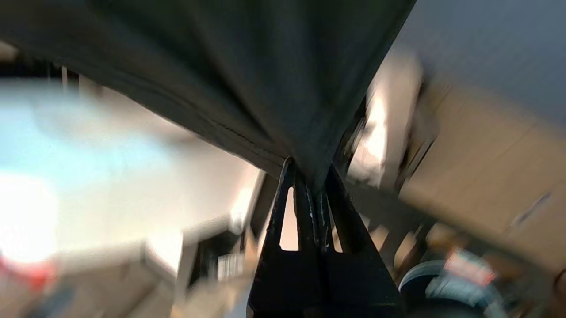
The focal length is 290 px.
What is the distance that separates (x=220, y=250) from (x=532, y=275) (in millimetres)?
372

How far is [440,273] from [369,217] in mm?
97

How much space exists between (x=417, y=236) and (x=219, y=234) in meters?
0.264

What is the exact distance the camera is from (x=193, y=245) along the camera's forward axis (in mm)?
407

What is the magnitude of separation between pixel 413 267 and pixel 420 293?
0.092 feet

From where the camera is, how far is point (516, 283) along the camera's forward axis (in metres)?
0.288

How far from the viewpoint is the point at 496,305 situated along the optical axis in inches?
11.31

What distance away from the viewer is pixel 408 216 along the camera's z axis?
299 mm

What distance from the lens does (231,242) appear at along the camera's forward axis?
42.5 cm

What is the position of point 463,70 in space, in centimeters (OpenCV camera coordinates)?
(14.1, -7.1, 22.4)

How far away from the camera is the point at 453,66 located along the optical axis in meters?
0.226

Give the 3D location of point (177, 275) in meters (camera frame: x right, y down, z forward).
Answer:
(-0.162, 0.174, 0.429)

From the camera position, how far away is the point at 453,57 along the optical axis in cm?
21.8

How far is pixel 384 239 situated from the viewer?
1.039 feet
